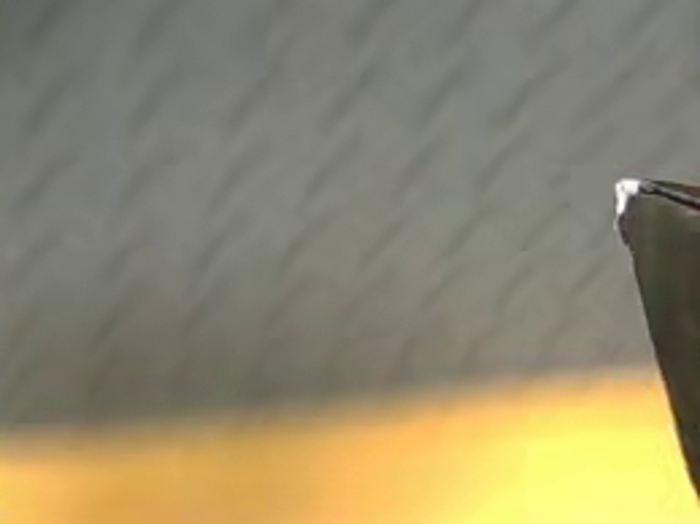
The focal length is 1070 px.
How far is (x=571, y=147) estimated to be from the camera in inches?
11.74

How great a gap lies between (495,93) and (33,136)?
118 millimetres

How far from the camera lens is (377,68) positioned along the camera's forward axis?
26.4 centimetres

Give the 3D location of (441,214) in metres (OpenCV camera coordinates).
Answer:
(0.025, -0.013, 0.302)

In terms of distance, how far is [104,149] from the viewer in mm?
252

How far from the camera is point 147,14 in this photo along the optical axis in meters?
0.23

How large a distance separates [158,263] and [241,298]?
2.9 centimetres

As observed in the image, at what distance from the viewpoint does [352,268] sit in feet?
1.00

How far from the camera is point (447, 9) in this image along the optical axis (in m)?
0.26

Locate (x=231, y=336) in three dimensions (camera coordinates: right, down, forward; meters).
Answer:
(-0.034, 0.021, 0.307)

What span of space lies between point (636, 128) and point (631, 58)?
0.02m

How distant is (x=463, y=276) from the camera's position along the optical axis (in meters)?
0.32

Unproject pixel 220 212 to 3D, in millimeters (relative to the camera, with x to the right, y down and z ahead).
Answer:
(-34, -13, 277)

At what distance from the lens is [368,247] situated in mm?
301

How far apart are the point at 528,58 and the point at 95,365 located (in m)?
0.14

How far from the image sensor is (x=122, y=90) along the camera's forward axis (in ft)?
0.80

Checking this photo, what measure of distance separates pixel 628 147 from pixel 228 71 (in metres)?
0.12

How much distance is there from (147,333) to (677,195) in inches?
8.29
